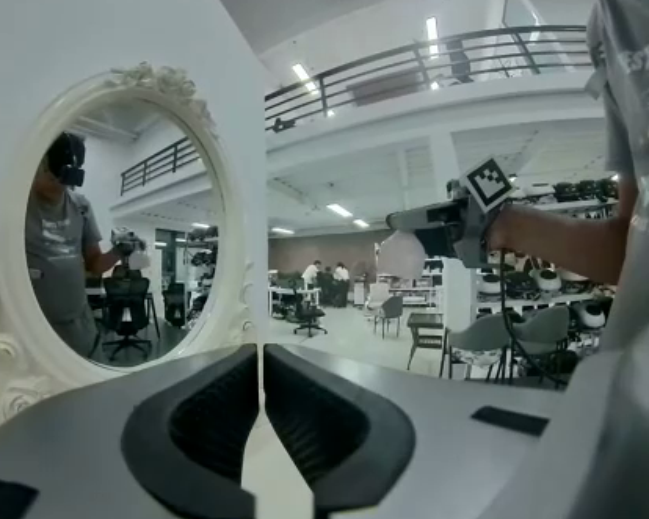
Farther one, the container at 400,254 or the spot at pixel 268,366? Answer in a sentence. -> The farther one is the container at 400,254.
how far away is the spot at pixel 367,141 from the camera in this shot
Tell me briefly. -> Roughly 7.8 ft.
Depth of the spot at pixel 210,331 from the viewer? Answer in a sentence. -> It's 1.6 ft away.
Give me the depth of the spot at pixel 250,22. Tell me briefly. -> Somewhere near 8.9 ft.
